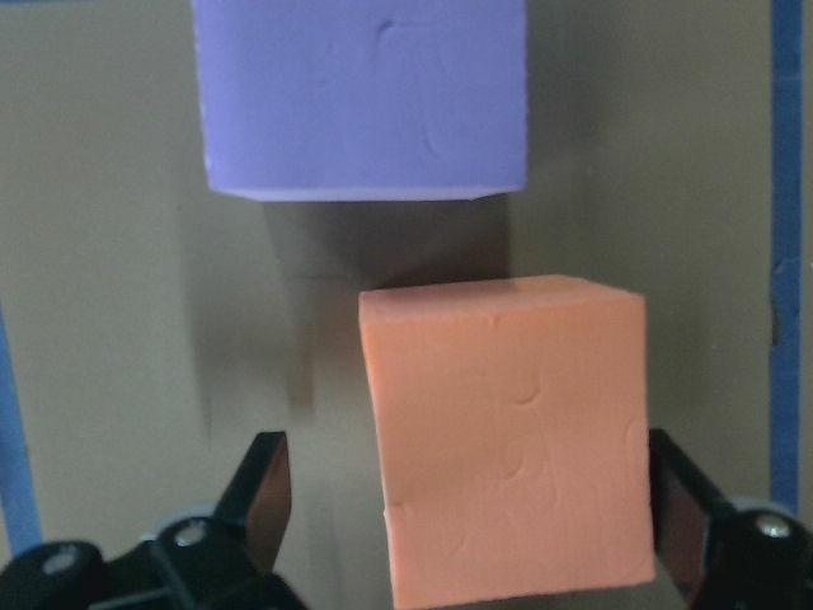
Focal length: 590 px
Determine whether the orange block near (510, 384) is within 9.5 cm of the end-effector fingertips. yes
